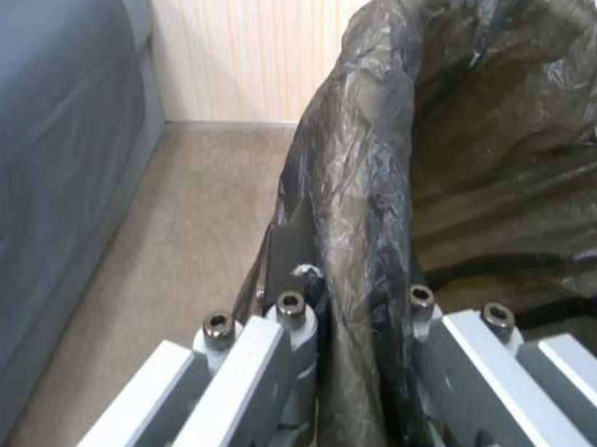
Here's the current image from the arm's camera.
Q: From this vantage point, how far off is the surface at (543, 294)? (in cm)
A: 21.3 centimeters.
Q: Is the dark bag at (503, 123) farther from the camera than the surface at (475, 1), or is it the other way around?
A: The dark bag at (503, 123).
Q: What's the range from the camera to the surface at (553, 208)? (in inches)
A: 8.3 inches.
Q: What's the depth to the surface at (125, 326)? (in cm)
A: 53.9 centimeters.
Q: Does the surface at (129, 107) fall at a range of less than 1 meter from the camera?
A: Yes.
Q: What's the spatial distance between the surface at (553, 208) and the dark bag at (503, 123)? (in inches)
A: 1.9 inches.
